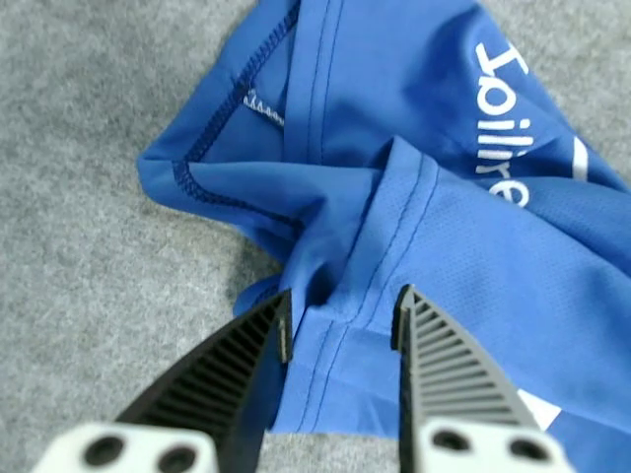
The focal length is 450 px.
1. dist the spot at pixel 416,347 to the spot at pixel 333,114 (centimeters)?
9.6 cm.
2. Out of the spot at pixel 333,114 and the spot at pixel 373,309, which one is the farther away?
The spot at pixel 333,114.
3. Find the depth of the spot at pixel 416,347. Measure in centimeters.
9.9 cm.
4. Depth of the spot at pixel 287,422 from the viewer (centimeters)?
15.8 cm.
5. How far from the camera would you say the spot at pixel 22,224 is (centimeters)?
17.7 cm.
